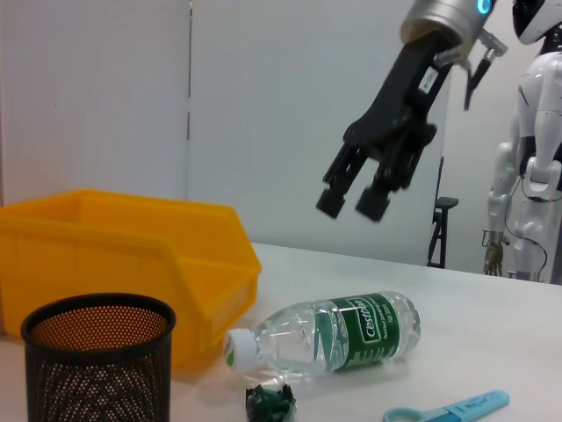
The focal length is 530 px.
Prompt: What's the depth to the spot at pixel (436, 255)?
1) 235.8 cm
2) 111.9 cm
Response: 1) 235.8 cm

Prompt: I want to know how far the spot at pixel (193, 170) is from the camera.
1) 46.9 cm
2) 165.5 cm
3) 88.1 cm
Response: 3) 88.1 cm

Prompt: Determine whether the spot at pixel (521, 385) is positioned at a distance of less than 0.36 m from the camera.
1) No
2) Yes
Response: 1) No

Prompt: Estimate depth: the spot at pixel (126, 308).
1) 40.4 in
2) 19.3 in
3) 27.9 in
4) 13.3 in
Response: 4) 13.3 in

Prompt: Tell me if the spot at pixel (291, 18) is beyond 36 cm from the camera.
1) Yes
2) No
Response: 1) Yes

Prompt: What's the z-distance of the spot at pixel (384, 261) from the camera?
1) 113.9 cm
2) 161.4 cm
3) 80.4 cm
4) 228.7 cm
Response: 3) 80.4 cm

